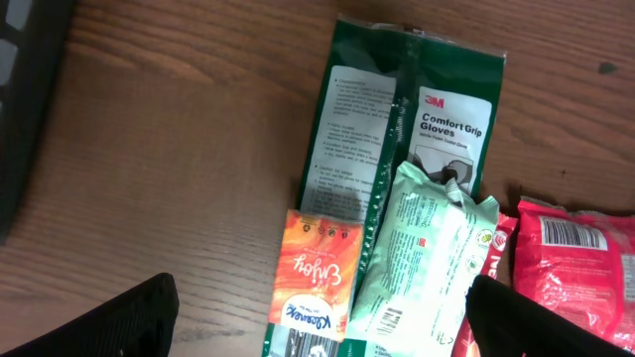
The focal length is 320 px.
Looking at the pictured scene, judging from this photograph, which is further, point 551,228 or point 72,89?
point 72,89

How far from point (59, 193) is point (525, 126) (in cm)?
36.9

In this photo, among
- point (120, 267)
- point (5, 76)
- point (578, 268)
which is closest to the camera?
point (5, 76)

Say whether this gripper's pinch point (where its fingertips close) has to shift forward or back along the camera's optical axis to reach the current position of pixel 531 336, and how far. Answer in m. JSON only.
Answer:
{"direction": "back", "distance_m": 0.027}

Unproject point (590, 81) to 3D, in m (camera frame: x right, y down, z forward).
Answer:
(0.224, -0.081, 0.265)

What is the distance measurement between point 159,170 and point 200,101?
0.202 feet

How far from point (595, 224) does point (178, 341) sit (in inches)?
12.55

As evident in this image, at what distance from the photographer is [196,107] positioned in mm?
249

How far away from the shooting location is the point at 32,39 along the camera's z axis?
0.680 ft

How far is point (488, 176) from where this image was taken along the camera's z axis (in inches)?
10.06

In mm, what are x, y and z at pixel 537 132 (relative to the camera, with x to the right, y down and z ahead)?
(176, -38, 260)

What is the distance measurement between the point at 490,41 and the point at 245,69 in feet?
0.66

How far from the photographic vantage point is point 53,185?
0.24 meters

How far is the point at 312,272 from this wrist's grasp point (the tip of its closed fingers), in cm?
11.1

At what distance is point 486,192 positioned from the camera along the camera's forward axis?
25.5 cm

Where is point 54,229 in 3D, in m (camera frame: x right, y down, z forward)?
(-0.200, 0.038, 0.240)

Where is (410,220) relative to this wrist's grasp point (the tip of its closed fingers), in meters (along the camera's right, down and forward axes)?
(0.061, -0.006, 0.119)

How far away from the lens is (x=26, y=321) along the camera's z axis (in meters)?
0.24

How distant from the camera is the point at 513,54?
26.3 cm

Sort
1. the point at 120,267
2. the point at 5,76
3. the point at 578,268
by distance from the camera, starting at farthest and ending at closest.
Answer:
the point at 120,267 > the point at 578,268 > the point at 5,76

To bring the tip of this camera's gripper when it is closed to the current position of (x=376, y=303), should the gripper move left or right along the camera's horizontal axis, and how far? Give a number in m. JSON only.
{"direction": "right", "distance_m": 0.038}

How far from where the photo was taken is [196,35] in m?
0.25

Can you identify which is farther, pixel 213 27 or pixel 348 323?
pixel 213 27

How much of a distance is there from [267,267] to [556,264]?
204 millimetres

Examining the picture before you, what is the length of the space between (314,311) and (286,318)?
2.0cm

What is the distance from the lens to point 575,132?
261 millimetres

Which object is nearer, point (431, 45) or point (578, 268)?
point (578, 268)
